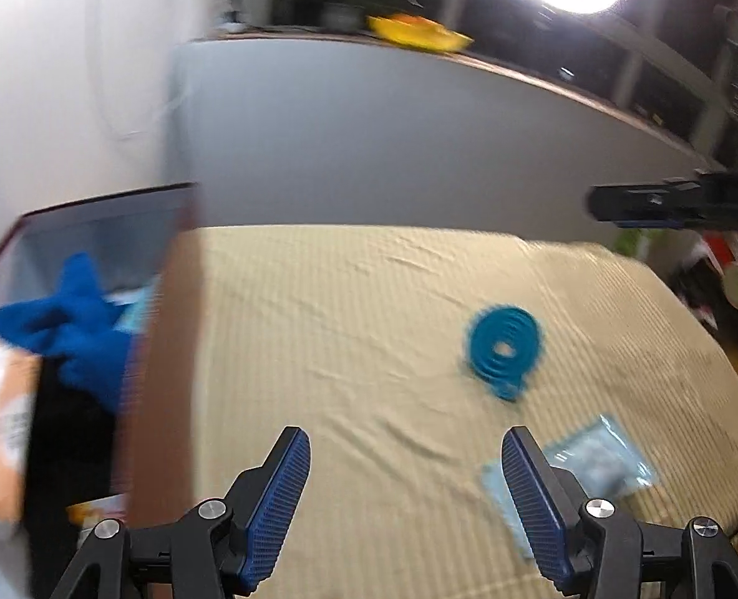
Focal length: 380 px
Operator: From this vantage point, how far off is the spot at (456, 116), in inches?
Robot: Maybe 27.1 inches.
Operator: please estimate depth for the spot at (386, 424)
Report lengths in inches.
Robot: About 9.8 inches.
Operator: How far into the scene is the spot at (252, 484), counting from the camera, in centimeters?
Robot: 7.9 centimeters, roughly.
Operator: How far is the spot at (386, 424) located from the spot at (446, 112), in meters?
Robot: Straight line: 0.640 meters.
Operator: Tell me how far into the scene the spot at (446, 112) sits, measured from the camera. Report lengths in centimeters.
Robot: 68.2 centimeters or so.
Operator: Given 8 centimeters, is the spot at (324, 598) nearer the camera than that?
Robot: nope
